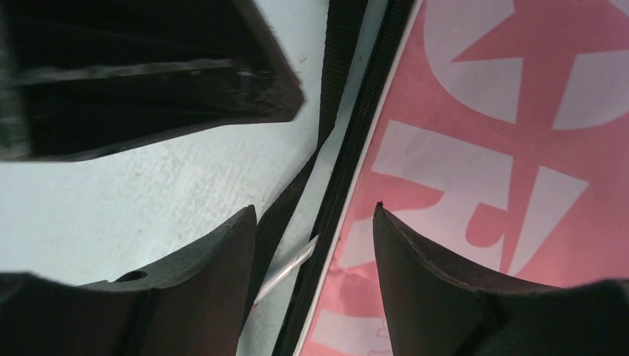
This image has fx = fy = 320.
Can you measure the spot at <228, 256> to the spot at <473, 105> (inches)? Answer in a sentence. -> My estimate is 5.5 inches.
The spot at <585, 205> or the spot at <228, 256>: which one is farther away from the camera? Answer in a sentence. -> The spot at <585, 205> lies farther out.
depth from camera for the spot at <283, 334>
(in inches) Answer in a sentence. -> It's 9.0 inches away.
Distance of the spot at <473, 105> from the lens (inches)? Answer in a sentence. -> That's 6.4 inches.
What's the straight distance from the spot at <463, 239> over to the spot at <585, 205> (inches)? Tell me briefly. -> Approximately 2.5 inches.
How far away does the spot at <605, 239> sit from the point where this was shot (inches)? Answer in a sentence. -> Its depth is about 6.8 inches.
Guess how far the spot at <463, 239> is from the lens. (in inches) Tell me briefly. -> Somewhere near 7.1 inches.
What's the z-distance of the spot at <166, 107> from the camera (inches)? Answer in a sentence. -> I'd estimate 3.5 inches.
